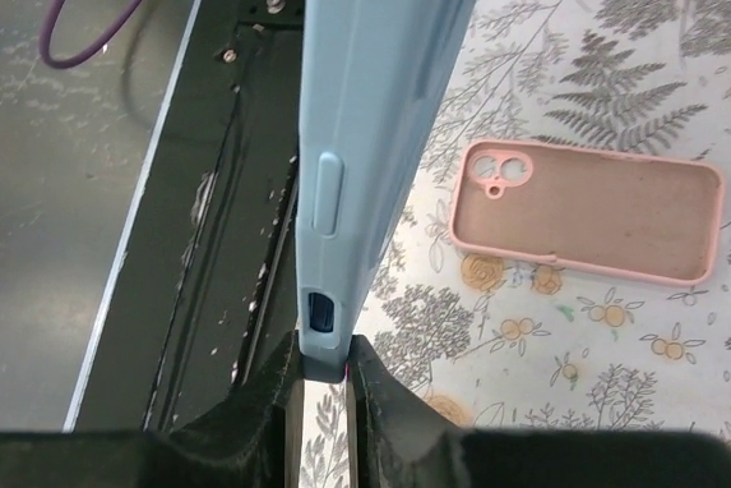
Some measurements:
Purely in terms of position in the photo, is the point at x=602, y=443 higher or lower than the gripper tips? In the photo, the point at x=602, y=443 appears lower than the gripper tips.
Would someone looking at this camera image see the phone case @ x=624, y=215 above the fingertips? Yes.
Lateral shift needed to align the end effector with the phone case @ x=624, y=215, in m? Best guess: 0.185 meters to the right.
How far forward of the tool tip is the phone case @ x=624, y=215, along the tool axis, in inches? Approx. 5.8 inches.
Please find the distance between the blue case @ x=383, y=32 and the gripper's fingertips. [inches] It measures 4.1 inches.
